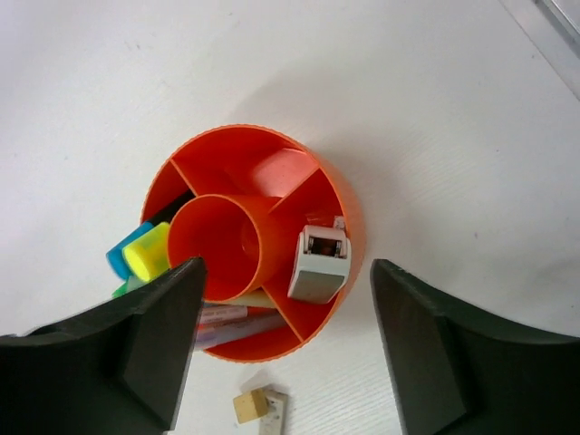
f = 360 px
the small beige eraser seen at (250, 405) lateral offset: 0.030 meters left
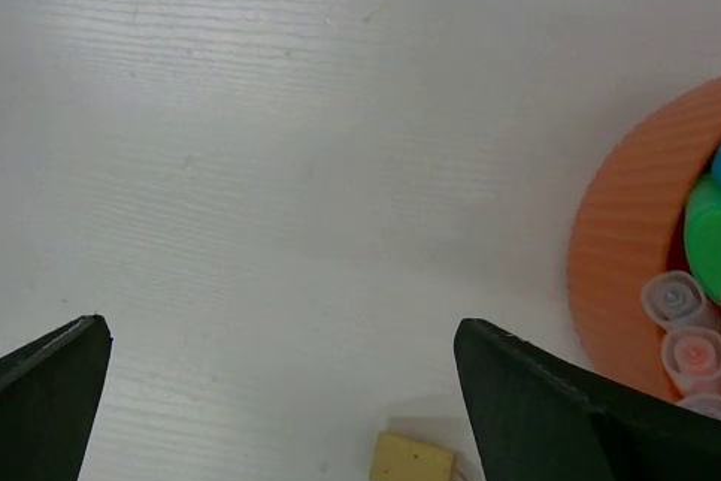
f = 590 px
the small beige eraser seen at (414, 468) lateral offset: 0.055 meters right
